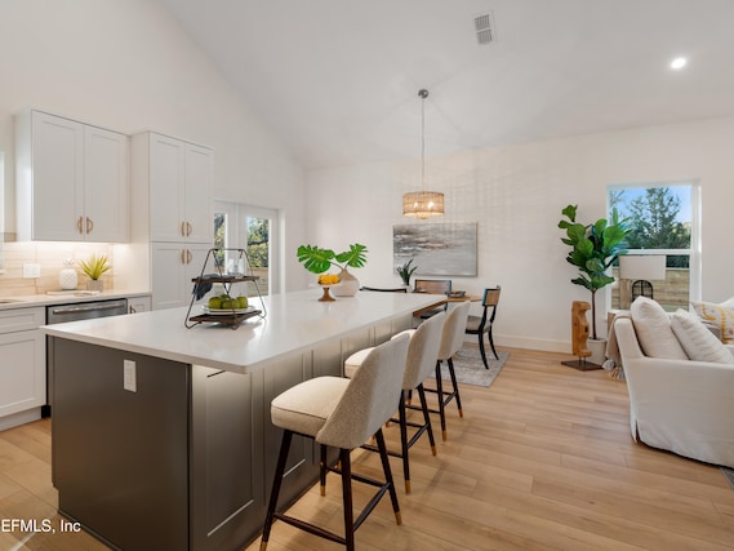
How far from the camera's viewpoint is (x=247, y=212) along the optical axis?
5754 mm

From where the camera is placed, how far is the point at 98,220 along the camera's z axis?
3687 millimetres

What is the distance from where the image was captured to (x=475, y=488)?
7.32 feet

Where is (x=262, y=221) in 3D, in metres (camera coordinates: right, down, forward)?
(-1.56, -0.81, 6.13)

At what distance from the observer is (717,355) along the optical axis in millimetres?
2612

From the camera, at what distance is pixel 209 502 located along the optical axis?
1545 millimetres

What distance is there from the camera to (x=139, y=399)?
1.59 m

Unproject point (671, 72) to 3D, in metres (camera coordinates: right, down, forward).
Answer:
(2.92, -1.94, 4.10)

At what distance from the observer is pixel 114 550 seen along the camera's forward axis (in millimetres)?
1702

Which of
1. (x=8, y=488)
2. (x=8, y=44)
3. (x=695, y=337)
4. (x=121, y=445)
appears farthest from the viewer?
(x=8, y=44)

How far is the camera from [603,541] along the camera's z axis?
184 centimetres

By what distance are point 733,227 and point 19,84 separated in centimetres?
697

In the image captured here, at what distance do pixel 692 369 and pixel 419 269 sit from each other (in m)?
3.78

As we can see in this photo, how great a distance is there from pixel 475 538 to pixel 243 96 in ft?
18.1

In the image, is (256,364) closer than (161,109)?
Yes

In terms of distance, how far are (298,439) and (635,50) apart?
14.5ft

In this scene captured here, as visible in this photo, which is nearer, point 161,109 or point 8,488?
point 8,488

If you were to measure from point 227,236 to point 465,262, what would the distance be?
128 inches

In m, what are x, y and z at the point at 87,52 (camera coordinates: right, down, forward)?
(-2.61, -2.08, 3.76)

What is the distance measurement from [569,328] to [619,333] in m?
2.66

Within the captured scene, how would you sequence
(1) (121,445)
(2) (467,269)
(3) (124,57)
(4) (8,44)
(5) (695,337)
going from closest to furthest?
(1) (121,445)
(5) (695,337)
(4) (8,44)
(3) (124,57)
(2) (467,269)

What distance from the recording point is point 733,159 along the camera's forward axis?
15.0 ft

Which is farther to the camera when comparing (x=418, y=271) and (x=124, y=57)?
(x=418, y=271)
